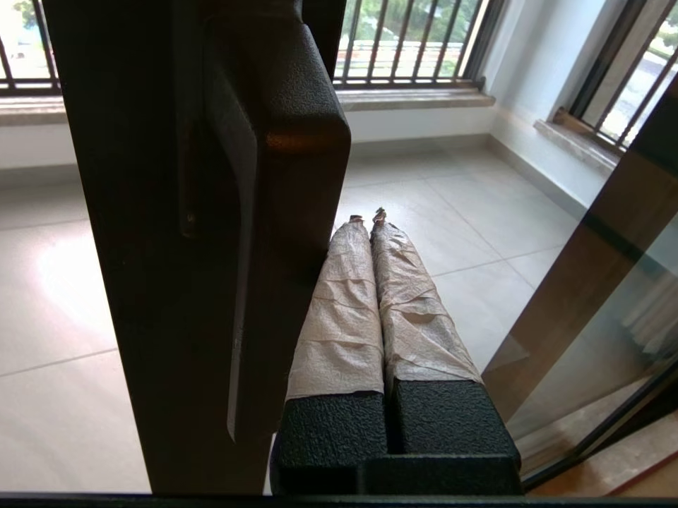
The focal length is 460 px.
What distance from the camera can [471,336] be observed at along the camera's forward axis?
1560 millimetres

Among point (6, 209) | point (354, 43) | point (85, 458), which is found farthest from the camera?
point (354, 43)

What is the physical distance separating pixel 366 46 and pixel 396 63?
19.6 cm

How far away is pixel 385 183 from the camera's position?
214.0cm

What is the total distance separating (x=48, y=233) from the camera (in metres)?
1.49

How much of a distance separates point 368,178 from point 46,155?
1309 mm

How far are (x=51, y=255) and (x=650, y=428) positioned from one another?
1.91m

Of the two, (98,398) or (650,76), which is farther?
(650,76)

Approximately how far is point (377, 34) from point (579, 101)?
3.546 ft

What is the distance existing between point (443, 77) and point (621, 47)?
2.677 ft

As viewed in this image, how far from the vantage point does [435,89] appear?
244.3 centimetres

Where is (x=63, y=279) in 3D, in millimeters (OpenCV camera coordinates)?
(-846, 80, 1369)

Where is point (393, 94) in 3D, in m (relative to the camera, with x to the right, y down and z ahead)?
(0.268, -0.789, 2.274)

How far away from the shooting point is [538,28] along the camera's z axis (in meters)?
2.32

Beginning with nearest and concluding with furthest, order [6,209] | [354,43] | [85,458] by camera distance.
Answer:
1. [85,458]
2. [6,209]
3. [354,43]

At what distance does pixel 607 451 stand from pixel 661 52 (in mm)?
1764

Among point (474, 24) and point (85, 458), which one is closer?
point (85, 458)

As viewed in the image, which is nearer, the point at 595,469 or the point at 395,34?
the point at 595,469

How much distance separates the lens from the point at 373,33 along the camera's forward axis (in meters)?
2.11

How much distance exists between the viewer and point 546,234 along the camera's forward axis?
6.960 feet

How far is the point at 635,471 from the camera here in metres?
1.23

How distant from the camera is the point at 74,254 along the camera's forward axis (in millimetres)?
1448

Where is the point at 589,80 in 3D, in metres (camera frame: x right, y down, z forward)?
(1.229, -0.852, 2.271)
